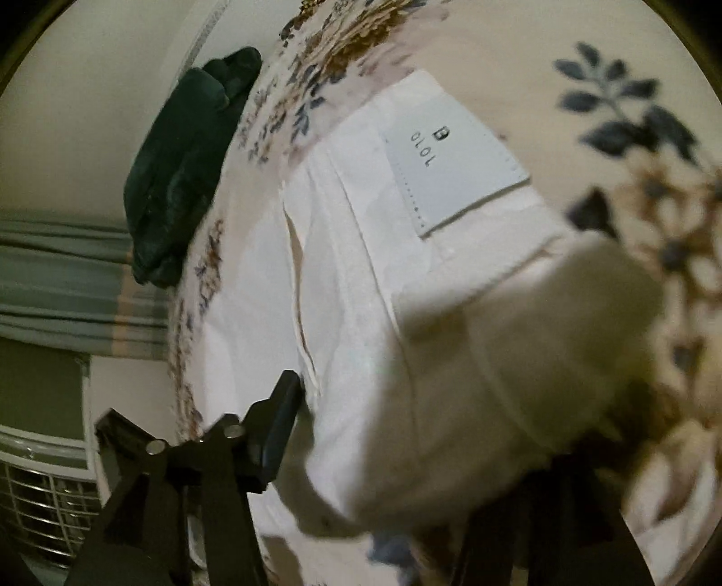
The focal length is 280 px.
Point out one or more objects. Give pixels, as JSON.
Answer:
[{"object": "pants", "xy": [342, 280]}, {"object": "dark green garment", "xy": [180, 166]}, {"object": "fabric", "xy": [518, 360]}, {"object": "white grille", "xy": [40, 501]}]

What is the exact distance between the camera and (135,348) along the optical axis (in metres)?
1.07

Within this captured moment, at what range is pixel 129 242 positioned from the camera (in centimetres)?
119.9

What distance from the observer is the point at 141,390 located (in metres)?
1.02

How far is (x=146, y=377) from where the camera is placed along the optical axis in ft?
3.48

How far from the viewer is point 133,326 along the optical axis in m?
1.11

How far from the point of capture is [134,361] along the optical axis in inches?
41.03
